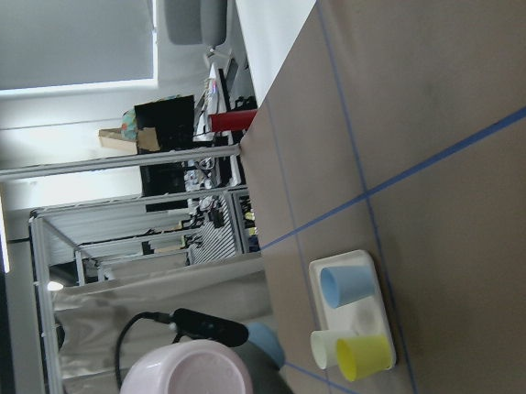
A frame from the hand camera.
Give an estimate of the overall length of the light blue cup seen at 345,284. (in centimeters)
9.6 centimeters
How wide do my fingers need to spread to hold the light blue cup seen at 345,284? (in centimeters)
6.6 centimeters
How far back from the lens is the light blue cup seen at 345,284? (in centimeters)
74.5 centimeters
